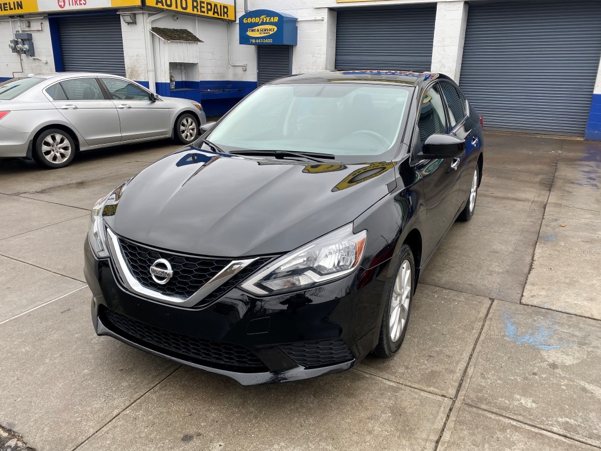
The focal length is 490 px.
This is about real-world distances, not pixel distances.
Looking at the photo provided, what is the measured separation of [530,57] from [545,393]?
11.9 m

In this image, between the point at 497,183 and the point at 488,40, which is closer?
the point at 497,183

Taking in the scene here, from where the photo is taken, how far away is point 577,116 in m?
12.3

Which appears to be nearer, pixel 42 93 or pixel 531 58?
pixel 42 93

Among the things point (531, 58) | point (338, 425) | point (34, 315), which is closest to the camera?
point (338, 425)

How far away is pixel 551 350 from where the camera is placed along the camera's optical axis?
301cm

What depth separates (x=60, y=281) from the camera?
394cm

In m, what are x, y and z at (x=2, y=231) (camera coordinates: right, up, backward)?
(-3.15, -0.06, -5.17)

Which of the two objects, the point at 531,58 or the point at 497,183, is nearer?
the point at 497,183

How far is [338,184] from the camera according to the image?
8.98ft

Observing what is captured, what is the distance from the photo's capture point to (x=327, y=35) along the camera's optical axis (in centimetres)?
1418

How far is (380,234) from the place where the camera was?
2.47 meters

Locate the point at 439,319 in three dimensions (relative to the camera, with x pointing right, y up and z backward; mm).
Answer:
(960, -647, -3378)

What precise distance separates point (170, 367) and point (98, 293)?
627mm

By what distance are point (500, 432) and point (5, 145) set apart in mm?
7764

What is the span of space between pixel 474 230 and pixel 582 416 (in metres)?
2.96

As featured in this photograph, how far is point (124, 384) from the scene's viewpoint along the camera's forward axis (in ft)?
8.79

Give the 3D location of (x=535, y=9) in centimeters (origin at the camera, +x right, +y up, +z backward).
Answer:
(578, 532, -1203)

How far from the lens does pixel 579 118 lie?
12299 mm

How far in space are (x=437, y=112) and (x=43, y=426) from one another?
3.42 m

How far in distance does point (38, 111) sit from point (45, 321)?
5.53m

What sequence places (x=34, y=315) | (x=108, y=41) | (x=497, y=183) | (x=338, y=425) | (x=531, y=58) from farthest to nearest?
1. (x=108, y=41)
2. (x=531, y=58)
3. (x=497, y=183)
4. (x=34, y=315)
5. (x=338, y=425)

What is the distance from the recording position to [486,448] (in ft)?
7.31
